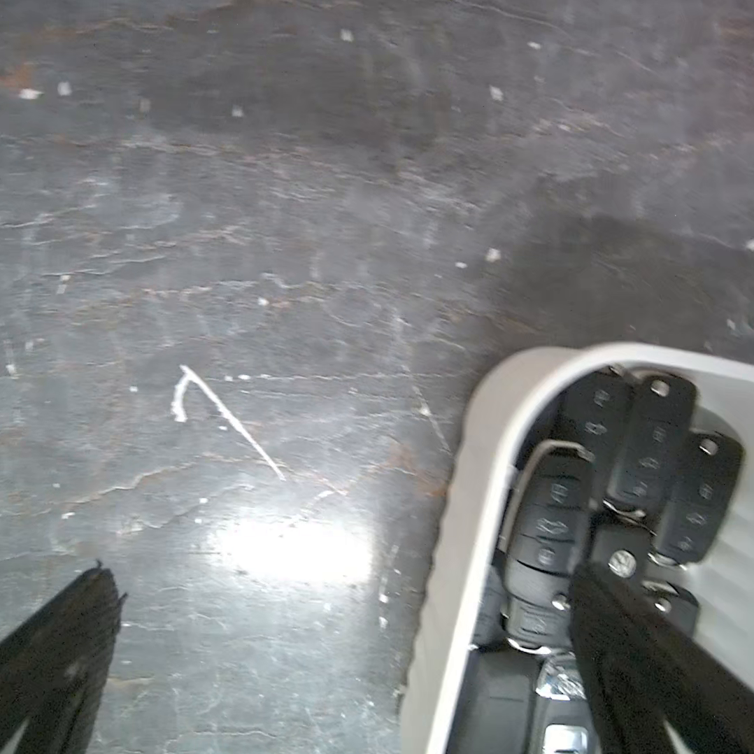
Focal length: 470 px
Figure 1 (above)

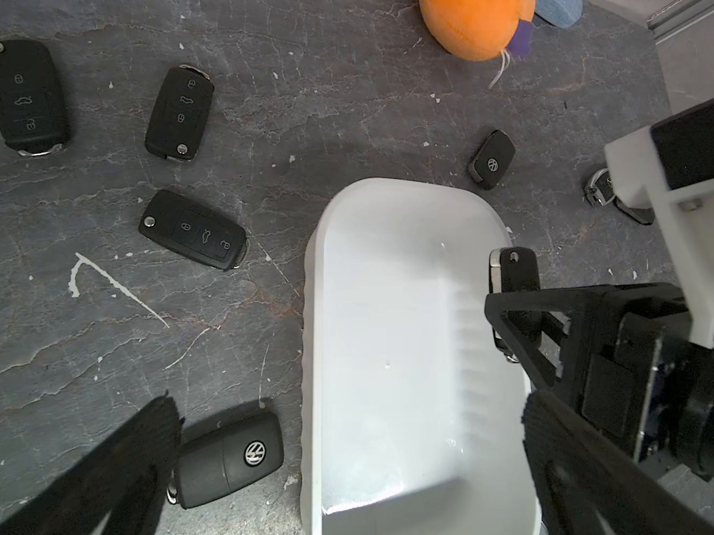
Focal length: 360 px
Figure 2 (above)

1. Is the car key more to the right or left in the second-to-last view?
Right
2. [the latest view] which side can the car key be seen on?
Left
